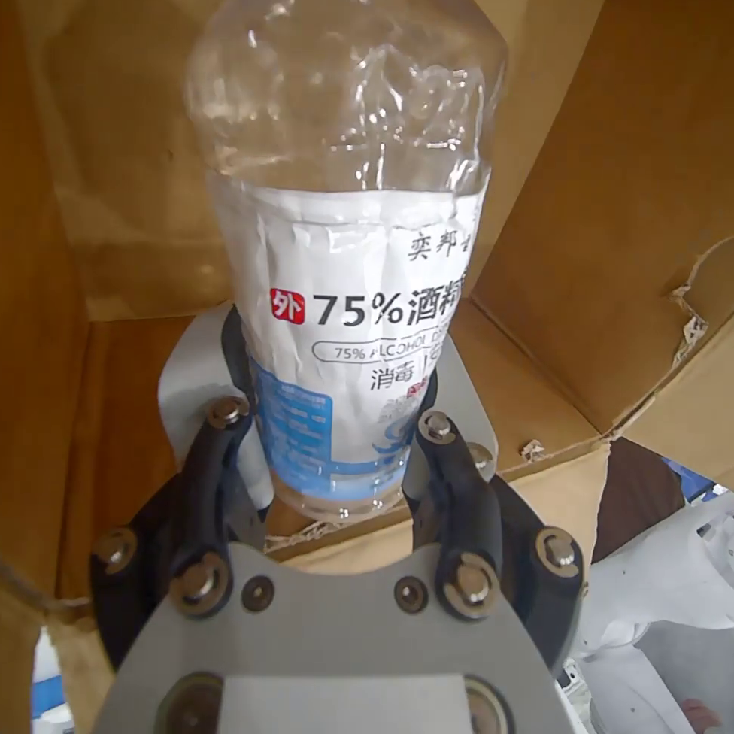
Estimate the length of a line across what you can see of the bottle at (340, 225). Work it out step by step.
Actual size ≈ 5.3 cm
Edge pixels: (214, 207), (474, 244)
Apparent size = √((474 - 214)² + (244 - 207)²) = 263 px
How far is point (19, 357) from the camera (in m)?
0.12
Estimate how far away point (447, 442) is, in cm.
8.8
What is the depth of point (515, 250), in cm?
26.7
